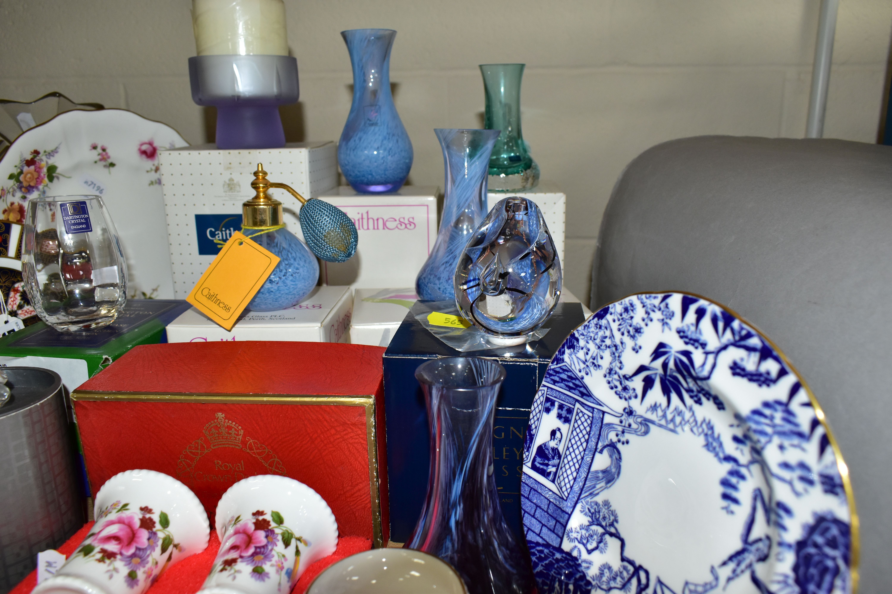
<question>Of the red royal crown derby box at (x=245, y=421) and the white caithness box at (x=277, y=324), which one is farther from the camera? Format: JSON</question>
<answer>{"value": "white caithness box"}</answer>
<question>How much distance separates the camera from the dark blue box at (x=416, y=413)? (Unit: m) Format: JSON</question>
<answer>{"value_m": 0.410}</answer>
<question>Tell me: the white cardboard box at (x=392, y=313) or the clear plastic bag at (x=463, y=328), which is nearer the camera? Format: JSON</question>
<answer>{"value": "clear plastic bag"}</answer>
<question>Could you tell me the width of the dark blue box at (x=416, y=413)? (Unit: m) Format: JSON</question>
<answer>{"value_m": 0.101}</answer>
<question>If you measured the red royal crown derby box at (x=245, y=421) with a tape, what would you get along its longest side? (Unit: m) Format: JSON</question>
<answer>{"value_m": 0.173}</answer>
